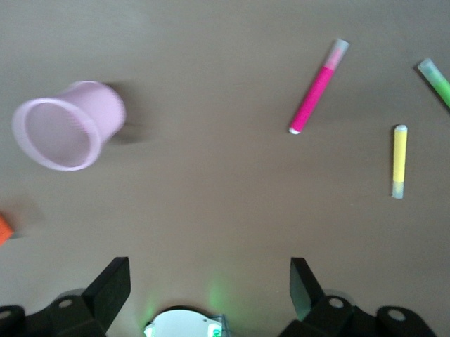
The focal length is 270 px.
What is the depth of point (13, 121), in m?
0.41
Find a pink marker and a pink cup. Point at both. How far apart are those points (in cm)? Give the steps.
Pink marker: pixel (318, 87), depth ≈ 37.0 cm
Pink cup: pixel (67, 126), depth ≈ 38.0 cm
Offset in the image plane ≈ 35.3 cm
Depth offset = 38.0 - 37.0 = 1.0 cm
Total distance = √(offset in the image plane² + depth offset²) = √(35.3² + 1.0²) = 35.3 cm
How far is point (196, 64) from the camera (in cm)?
36.3
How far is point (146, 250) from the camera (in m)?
0.54
